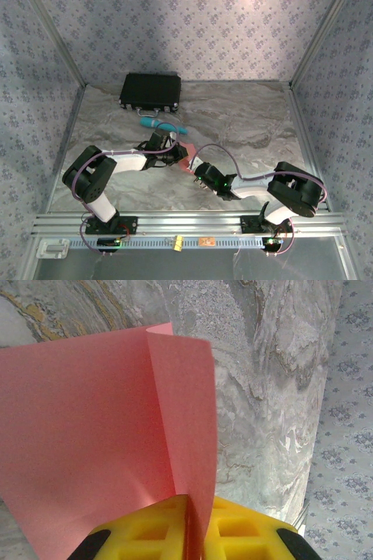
Seen from the wrist camera, the paper seen at (99, 431) is offset from the fingertips by 4.1 cm to the left.
Along the gripper's pointing direction, the paper seen at (99, 431) lies ahead of the fingertips by 1.9 cm.
In gripper coordinates, the vertical delta from the gripper's pointing axis to the paper seen at (99, 431) is 2.4 cm up.
